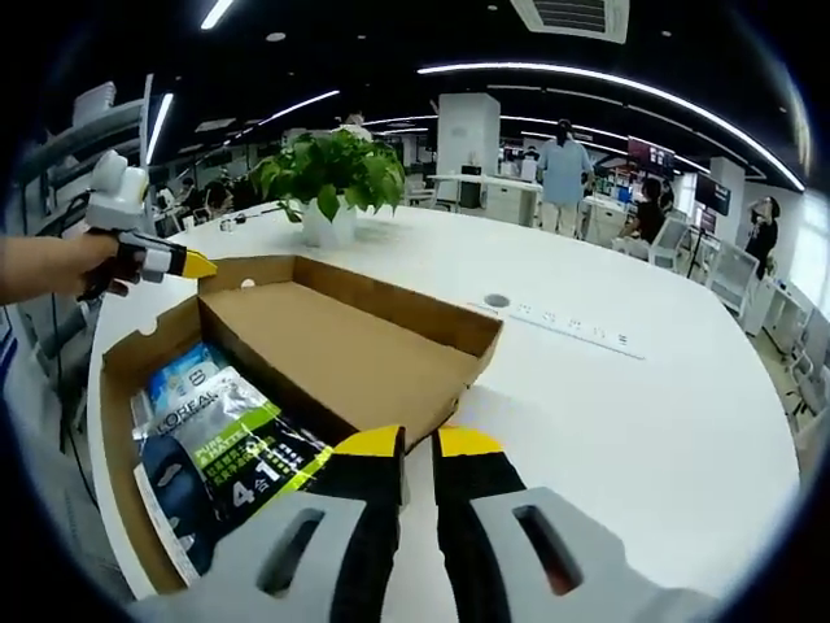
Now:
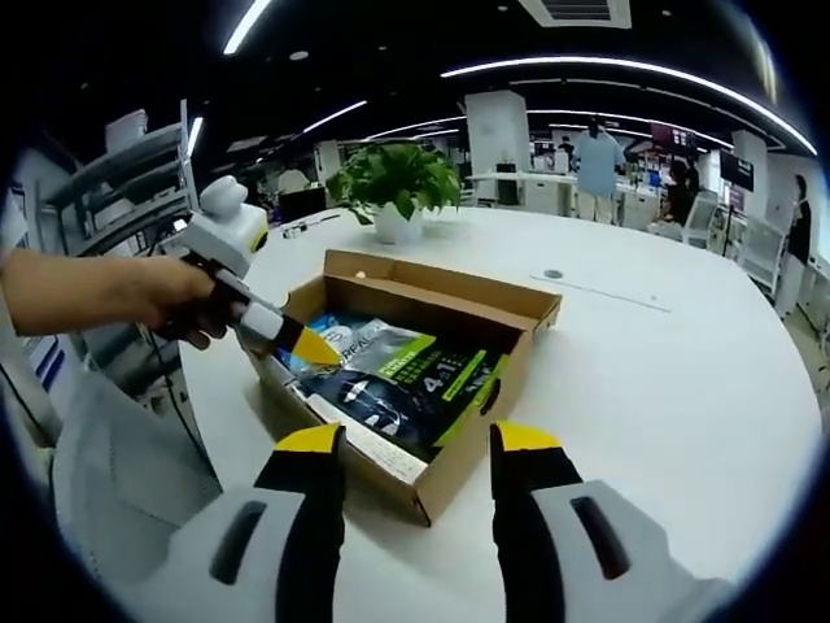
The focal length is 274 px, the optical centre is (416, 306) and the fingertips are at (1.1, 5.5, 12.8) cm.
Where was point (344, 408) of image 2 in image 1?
[157, 493]
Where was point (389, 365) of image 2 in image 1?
[209, 447]
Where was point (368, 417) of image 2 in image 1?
[171, 517]
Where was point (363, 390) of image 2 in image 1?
[175, 476]
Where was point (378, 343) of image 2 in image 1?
[213, 405]
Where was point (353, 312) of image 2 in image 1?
[225, 346]
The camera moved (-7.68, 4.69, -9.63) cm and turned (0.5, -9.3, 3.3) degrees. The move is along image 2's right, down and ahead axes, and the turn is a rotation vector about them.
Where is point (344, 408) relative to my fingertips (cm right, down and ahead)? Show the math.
In image 1: (157, 493)
Lens distortion: too large to triangulate
Depth by eye ≈ 19.2 cm
Right of the camera ≈ -5.4 cm
Down from the camera ≈ 7.6 cm
From the fingertips = (right, down, depth) − fingertips = (-5.4, 7.6, 19.2) − (1.1, 5.5, 12.8) = (-6.5, 2.1, 6.4) cm
Between the fingers? no
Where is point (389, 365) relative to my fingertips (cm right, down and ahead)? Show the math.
In image 1: (209, 447)
Lens distortion: too large to triangulate
Depth by eye ≈ 23.1 cm
Right of the camera = (x − centre x) × depth ÷ focal length = (389 − 416) × 23.1 ÷ 274 = -2.3 cm
Down from the camera = (y − centre y) × depth ÷ focal length = (365 − 306) × 23.1 ÷ 274 = 5.0 cm
From the fingertips = (right, down, depth) − fingertips = (-2.3, 5.0, 23.1) − (1.1, 5.5, 12.8) = (-3.4, -0.5, 10.3) cm
Between the fingers? no
